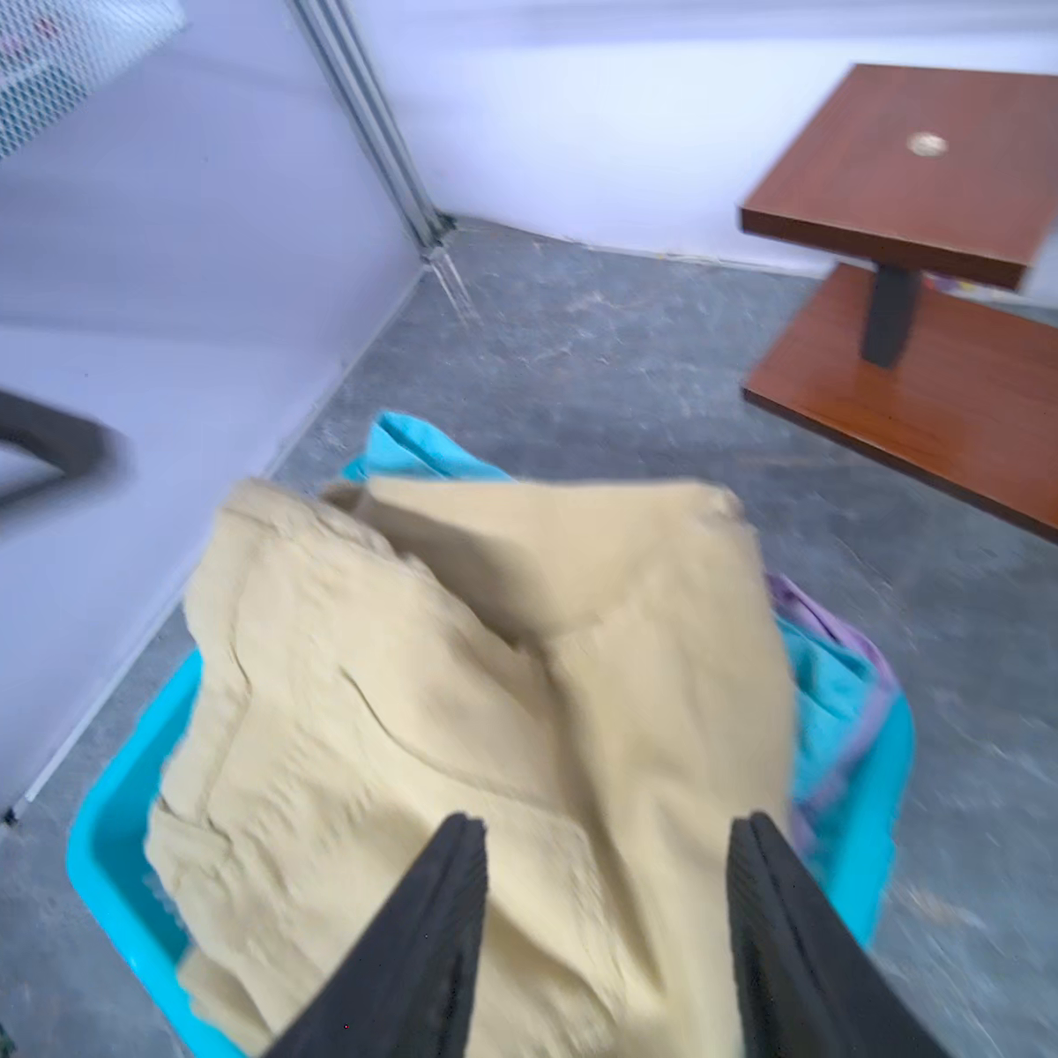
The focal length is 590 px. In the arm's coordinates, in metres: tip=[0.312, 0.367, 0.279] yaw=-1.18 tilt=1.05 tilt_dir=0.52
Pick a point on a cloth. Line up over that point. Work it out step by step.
Cloth: pixel (510, 651)
Going straight down, the gripper lands at: (689, 901)
Error right in the image ≈ -0.064 m
Error up in the image ≈ 0.081 m
Image right, in the arm's axes = (cos(yaw), sin(yaw)) = (cos(-1.18), sin(-1.18)) = (0.381, -0.925)
Image up, in the arm's axes = (-sin(yaw), cos(yaw)) = (0.925, 0.381)
Move = error right × image right + error up × image up = -0.064 × (0.381, -0.925) + 0.081 × (0.925, 0.381) = (0.051, 0.090) m
New position = tip + move = (0.312, 0.367) + (0.051, 0.090) = (0.363, 0.457) m
Distance to move = √(0.051² + 0.090²) = 0.103 m
Lined up before moving (within 0.02 m)? 0.103 ≥ 0.02, so no
